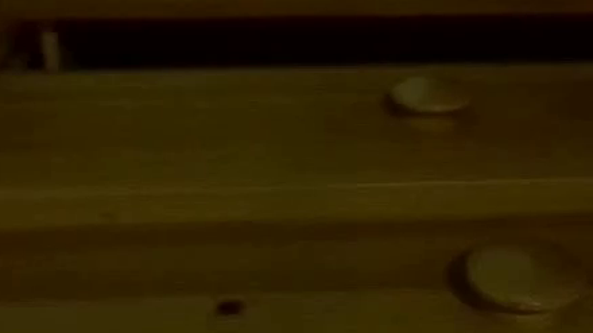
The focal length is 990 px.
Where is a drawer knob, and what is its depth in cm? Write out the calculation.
Location: (524, 279)
Opposite edges: (462, 279), (584, 279)
Span in pixels = 584 - 462 = 122 px
Physical span ~ 4.6 cm
Distance = focal length * physical span / span in pixels = 990 * 4.6 / 122 = 37.3 cm
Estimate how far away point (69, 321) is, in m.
0.369
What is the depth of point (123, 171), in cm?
49.6
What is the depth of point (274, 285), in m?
0.389
